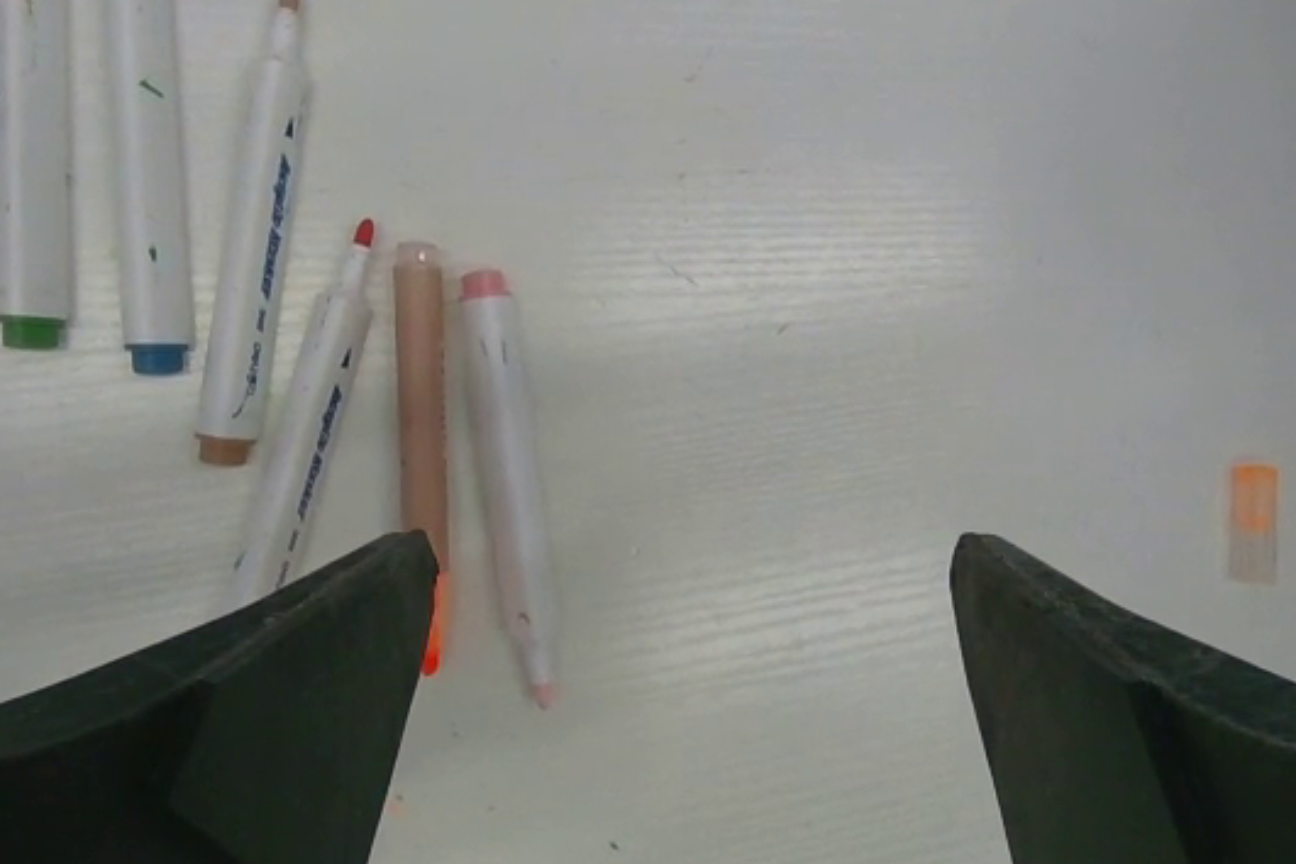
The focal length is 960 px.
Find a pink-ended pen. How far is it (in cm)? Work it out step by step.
Location: (491, 323)
Endpoints: (480, 271), (541, 706)
Size in pixels = √((541 - 480)² + (706 - 271)²) = 439 px
Real size ≈ 11.2 cm
Distance = focal length · real size / size in pixels = 960 · 11.2 / 439 = 24.5 cm
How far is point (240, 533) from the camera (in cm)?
22.6
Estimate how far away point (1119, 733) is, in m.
0.090
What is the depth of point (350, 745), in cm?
11.9
